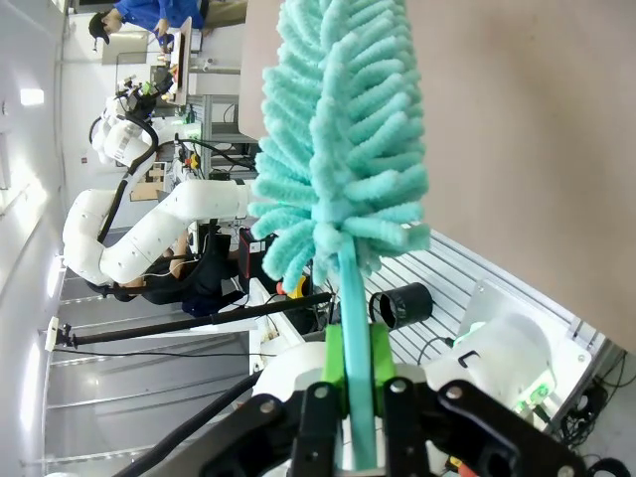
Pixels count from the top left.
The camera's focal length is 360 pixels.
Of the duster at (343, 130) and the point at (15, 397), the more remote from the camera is the point at (15, 397).
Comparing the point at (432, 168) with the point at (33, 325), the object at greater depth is the point at (33, 325).
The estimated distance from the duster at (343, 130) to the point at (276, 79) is 0.04 metres.
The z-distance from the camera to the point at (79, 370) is 3.23 metres.
